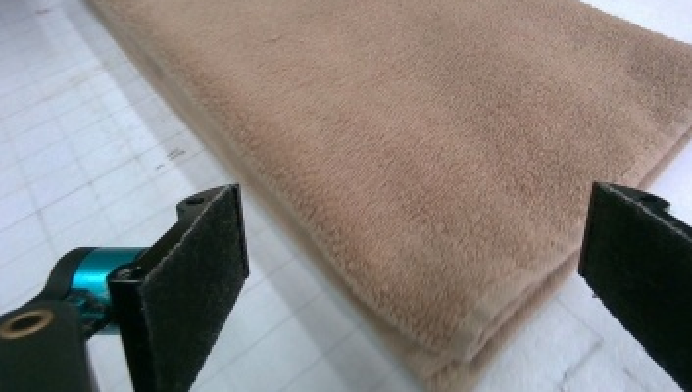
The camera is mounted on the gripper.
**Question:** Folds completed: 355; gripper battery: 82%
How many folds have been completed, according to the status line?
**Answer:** The status line says 355 folds have been completed.

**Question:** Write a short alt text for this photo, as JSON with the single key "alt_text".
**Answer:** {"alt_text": "A folded brown towel on a white surface marked with grid lines, seen between two black gripper fingers."}

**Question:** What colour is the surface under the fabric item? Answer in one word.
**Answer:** White

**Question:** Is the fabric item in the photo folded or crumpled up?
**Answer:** It is neatly folded and lying flat.

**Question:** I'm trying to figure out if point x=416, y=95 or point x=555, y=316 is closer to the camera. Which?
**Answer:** Point x=555, y=316, I think.

